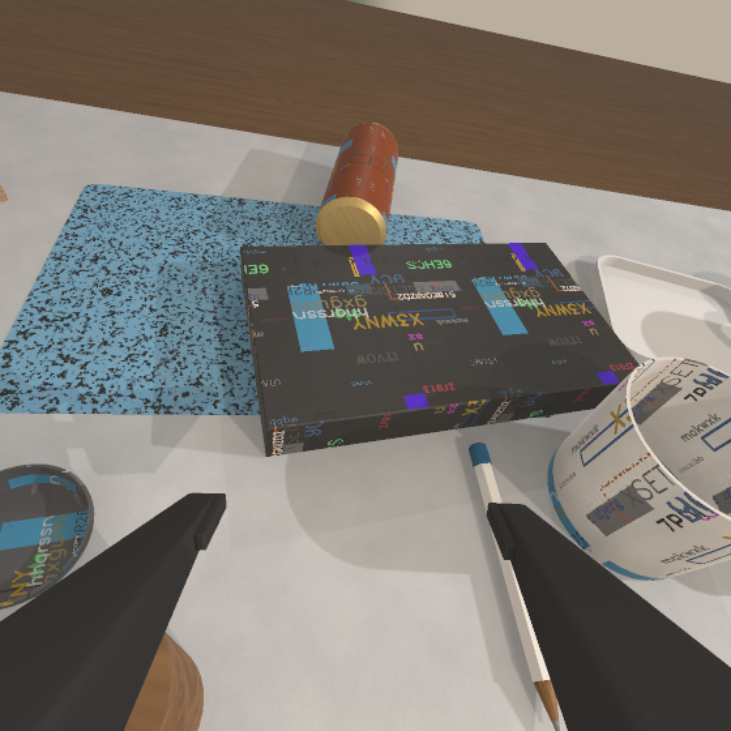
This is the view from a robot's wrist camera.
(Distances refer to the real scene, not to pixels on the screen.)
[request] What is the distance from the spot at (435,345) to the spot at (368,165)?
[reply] About 16.5 cm.
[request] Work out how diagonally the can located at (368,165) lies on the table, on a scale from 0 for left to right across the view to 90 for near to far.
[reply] About 83 degrees.
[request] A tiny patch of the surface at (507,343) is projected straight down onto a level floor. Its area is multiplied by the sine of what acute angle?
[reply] About 90 degrees.
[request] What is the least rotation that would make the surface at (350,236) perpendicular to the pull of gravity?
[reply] About 90 degrees.
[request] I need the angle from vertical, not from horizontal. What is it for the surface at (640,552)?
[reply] About 2 degrees.
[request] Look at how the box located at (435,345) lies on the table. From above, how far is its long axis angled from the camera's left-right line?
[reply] About 15 degrees.
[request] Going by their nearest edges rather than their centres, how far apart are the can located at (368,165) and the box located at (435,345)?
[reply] About 0.8 cm.
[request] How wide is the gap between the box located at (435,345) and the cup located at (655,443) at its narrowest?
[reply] About 1.6 cm.
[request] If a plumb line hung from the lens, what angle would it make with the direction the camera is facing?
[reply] About 40 degrees.
